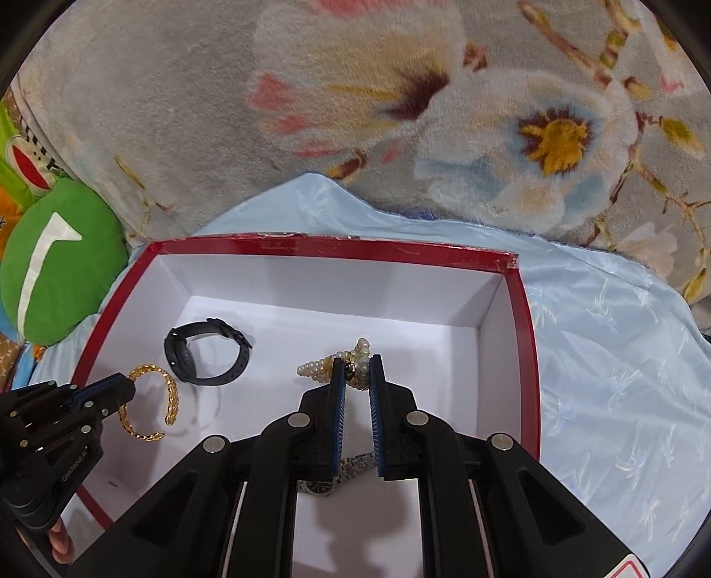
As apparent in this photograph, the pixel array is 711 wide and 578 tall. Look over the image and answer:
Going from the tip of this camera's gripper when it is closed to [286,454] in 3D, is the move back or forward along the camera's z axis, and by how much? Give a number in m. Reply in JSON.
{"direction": "back", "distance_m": 0.071}

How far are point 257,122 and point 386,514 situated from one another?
1.079 feet

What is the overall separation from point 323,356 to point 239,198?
0.211 metres

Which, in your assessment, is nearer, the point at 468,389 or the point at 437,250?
the point at 437,250

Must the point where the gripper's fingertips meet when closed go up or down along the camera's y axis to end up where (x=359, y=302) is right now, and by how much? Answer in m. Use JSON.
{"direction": "up", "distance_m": 0.034}

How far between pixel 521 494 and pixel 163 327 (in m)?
0.324

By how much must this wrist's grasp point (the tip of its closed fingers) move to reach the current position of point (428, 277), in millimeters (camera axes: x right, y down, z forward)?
(47, -51, 53)

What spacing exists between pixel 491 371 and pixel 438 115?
195 mm

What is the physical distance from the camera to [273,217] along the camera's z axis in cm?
25.3

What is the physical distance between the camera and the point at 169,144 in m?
0.215

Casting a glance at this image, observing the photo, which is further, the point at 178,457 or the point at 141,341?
the point at 141,341

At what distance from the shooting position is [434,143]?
19.7cm

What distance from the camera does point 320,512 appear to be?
0.150 meters

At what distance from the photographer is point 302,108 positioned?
0.601ft

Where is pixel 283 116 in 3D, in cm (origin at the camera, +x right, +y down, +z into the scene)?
(-6.3, -15.5, 19.2)

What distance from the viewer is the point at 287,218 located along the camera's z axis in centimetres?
24.5

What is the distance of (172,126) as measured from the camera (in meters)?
0.194

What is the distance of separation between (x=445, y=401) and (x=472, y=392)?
2.2 cm

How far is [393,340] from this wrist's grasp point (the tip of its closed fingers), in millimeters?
100

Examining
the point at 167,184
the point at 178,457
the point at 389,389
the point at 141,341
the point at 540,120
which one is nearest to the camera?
the point at 389,389

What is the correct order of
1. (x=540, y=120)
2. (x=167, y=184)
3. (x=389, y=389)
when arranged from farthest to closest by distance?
(x=167, y=184) → (x=540, y=120) → (x=389, y=389)

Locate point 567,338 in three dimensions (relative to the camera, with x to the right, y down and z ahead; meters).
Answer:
(0.187, 0.035, 0.191)

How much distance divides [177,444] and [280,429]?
20.7 cm

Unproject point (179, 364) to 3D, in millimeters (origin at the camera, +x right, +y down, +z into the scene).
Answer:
(-153, 56, 197)

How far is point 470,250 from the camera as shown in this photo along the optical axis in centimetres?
15.6

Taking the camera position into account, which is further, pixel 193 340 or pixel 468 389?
pixel 193 340

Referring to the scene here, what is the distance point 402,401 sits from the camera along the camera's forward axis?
85 mm
